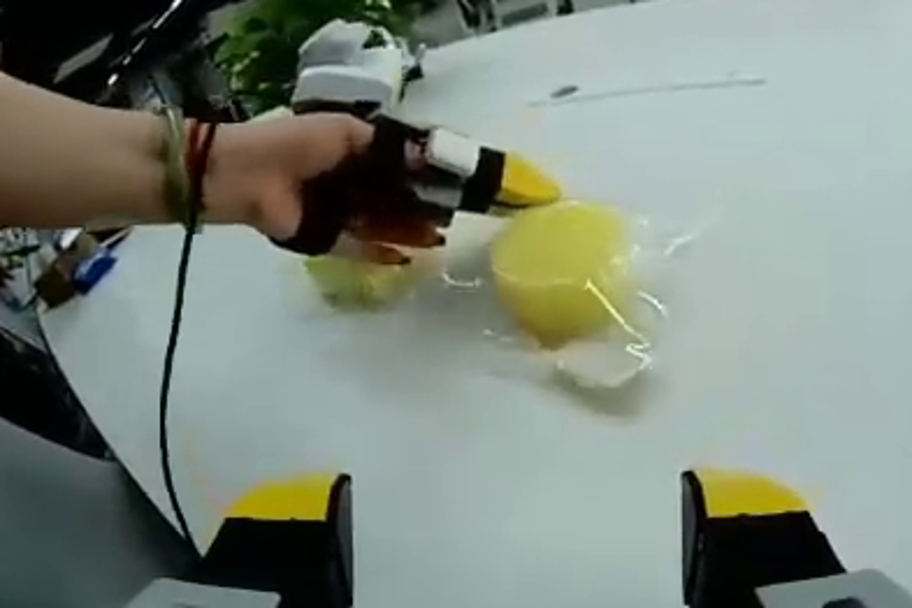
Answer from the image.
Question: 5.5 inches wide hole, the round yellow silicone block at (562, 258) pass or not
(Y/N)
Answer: Y

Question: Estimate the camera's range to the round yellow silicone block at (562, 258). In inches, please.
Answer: 10.3 inches

